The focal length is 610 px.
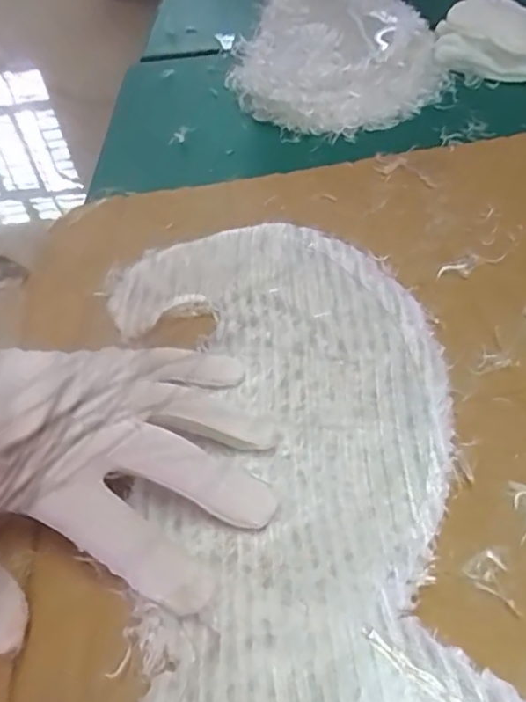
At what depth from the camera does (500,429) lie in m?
0.249

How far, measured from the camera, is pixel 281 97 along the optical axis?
0.449 metres

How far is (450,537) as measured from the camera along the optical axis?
0.221 metres

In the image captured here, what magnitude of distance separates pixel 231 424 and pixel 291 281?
9.7 centimetres

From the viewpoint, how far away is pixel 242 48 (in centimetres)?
48.6

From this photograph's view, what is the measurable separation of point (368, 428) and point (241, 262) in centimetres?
13.1

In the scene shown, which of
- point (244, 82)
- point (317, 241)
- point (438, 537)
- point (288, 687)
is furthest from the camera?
point (244, 82)

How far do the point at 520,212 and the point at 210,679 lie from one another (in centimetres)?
28.3

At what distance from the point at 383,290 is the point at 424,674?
176 millimetres

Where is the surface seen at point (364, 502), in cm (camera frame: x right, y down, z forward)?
(4.0, 5.9, 23.5)

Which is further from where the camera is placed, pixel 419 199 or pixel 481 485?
pixel 419 199

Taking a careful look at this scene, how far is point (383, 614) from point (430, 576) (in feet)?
0.069

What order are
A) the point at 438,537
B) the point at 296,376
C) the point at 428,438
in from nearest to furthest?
the point at 438,537 < the point at 428,438 < the point at 296,376

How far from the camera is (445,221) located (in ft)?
1.127

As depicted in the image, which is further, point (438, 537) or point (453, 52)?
point (453, 52)

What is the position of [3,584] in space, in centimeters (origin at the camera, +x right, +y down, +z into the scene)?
(-9.1, 8.3, 22.1)

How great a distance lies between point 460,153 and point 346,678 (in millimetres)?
327

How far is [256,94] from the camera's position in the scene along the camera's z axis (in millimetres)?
463

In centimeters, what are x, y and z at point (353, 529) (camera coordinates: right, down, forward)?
(3.4, 6.7, 22.8)

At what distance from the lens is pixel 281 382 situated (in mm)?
282

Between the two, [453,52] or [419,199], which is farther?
[453,52]

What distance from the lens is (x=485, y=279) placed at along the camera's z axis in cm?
30.8

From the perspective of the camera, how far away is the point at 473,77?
46.3 cm
